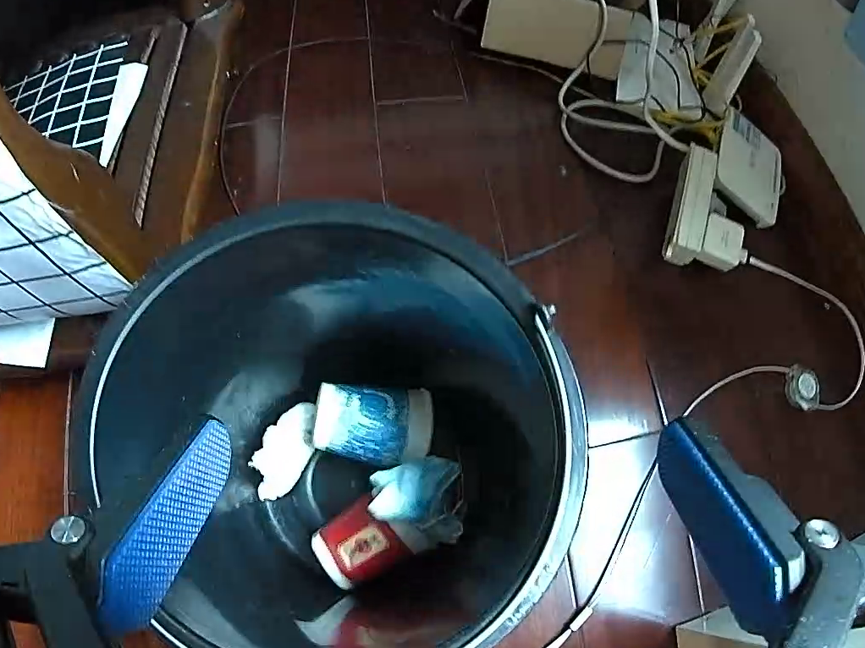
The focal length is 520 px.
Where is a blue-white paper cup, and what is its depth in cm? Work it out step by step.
Location: (371, 420)
Edges: (314, 423), (431, 431)
Size in pixels = sqrt((431 - 314)^2 + (431 - 423)^2) = 117 px
Actual size ≈ 8.5 cm
Distance = focal length * actual size / size in pixels = 520 * 8.5 / 117 = 37.8 cm
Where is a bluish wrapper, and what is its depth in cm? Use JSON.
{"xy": [420, 491], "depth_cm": 33.1}
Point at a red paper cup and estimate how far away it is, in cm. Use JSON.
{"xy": [362, 551], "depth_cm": 32.8}
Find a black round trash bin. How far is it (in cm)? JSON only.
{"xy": [570, 409], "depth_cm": 21.4}
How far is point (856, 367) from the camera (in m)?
0.466
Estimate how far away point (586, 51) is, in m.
0.619
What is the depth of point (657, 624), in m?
0.357
